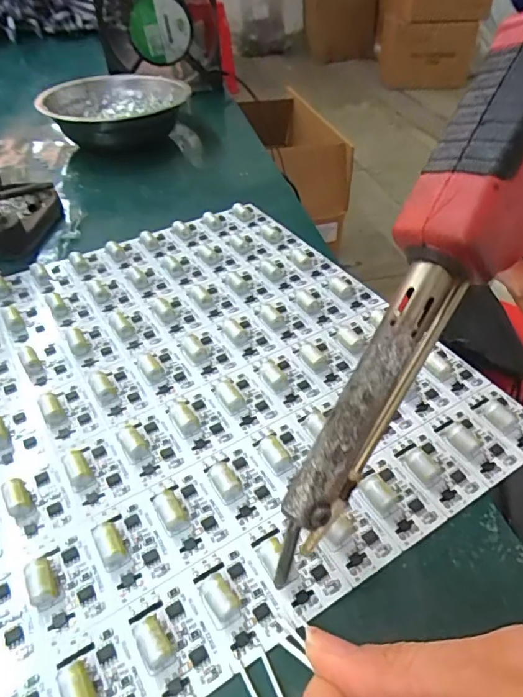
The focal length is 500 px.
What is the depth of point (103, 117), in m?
0.45
